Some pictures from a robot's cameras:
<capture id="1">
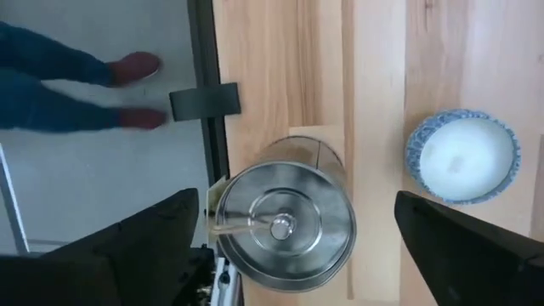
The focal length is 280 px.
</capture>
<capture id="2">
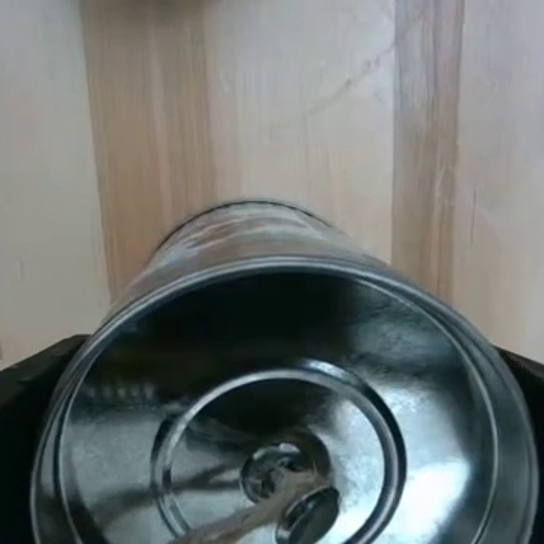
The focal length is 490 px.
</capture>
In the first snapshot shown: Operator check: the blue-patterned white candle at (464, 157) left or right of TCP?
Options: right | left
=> right
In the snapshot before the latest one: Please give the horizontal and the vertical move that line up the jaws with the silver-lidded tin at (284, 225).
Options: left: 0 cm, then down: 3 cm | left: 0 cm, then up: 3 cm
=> left: 0 cm, then down: 3 cm
